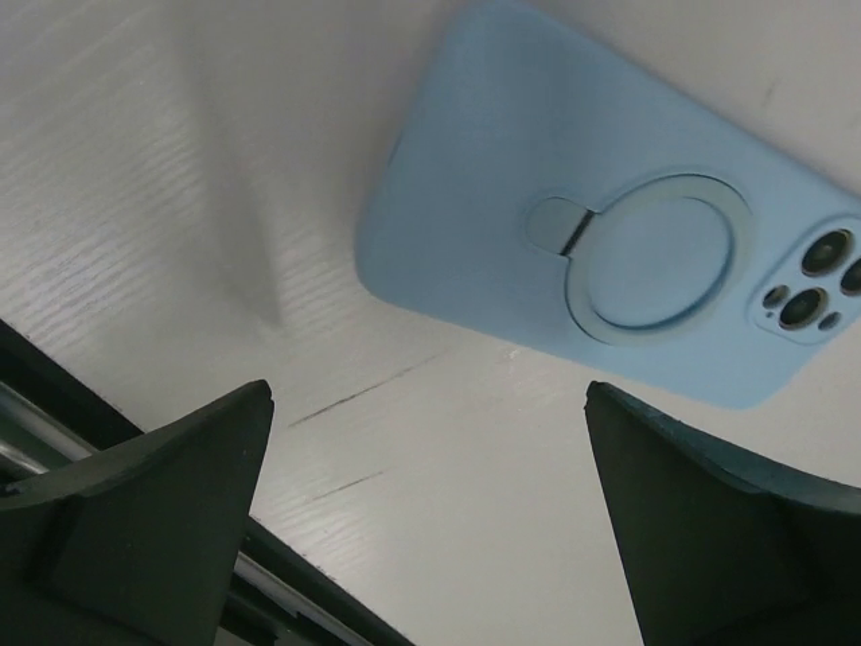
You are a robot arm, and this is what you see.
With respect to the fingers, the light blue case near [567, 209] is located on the right.
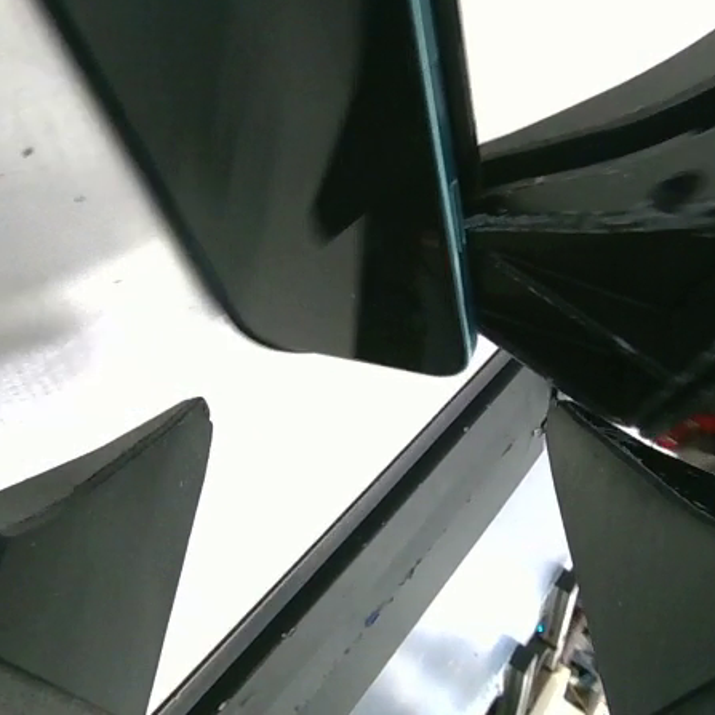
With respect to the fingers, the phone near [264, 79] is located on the left.
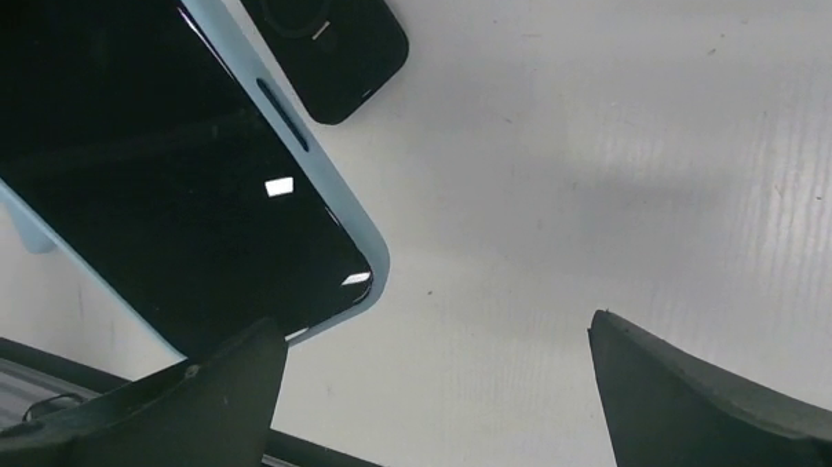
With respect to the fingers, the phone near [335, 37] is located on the left.
